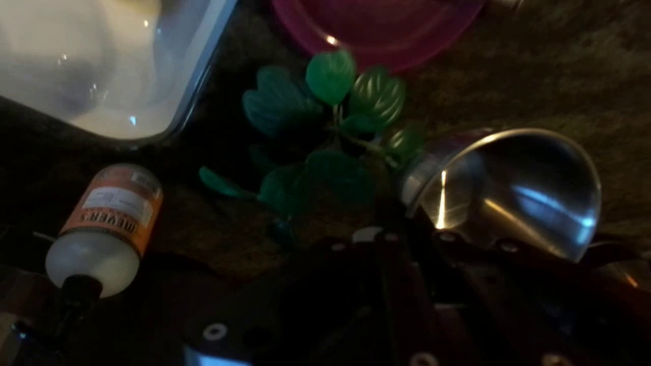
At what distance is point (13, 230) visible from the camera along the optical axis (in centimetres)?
41.5

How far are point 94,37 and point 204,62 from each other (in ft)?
0.600

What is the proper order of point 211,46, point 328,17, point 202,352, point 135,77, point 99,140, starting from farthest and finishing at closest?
point 135,77 → point 99,140 → point 211,46 → point 328,17 → point 202,352

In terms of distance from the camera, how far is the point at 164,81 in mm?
415

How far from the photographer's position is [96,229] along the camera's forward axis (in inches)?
12.12

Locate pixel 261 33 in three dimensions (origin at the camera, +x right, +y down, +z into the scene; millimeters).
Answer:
(-60, -134, 333)

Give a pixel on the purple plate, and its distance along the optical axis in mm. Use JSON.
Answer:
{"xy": [376, 31], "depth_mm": 334}

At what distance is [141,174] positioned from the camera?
1.242 ft

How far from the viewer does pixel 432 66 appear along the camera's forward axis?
1.198 feet

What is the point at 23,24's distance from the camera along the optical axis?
0.407 m

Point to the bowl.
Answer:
[519, 187]

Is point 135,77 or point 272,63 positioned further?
point 135,77

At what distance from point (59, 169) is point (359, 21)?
0.342 meters

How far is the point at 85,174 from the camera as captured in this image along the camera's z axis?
40.1 cm

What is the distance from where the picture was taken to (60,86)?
0.382m

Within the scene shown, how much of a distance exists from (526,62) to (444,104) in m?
0.086

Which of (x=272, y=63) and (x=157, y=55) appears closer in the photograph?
(x=272, y=63)

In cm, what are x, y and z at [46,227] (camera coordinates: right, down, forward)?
(-32.9, 5.1, 43.6)

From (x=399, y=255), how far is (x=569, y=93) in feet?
1.284
